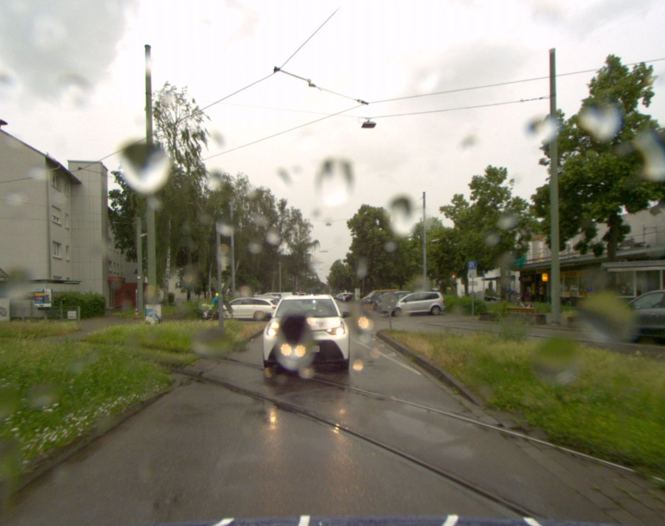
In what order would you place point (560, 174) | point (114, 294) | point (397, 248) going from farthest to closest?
1. point (397, 248)
2. point (114, 294)
3. point (560, 174)

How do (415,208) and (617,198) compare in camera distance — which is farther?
(415,208)

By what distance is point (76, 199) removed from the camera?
120 feet

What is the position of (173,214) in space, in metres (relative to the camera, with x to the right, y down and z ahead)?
(-11.31, -3.37, 30.44)

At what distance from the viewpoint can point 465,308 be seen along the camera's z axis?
1172 inches

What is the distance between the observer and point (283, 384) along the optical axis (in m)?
7.82

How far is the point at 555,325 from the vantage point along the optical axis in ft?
62.0

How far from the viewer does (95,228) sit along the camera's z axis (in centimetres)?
3665

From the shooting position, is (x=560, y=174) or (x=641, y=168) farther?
(x=560, y=174)

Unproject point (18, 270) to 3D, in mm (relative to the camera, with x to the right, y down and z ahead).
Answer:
(-22444, 554, 29677)

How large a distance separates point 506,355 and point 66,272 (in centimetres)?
3611

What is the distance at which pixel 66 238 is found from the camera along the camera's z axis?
34.5 metres

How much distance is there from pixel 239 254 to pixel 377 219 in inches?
910

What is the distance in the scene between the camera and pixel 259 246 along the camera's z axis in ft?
182

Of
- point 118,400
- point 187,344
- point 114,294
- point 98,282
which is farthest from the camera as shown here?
point 114,294

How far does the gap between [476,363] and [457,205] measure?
39563 mm

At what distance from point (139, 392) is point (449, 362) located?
5.42 m

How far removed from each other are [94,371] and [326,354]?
395 centimetres

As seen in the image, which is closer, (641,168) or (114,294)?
(641,168)

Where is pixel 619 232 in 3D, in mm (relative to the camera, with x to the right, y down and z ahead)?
(15327, -1534, 24834)

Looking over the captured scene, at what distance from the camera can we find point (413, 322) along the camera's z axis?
2500 cm

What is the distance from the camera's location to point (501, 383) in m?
6.37

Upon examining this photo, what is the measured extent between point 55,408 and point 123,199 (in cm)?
4301
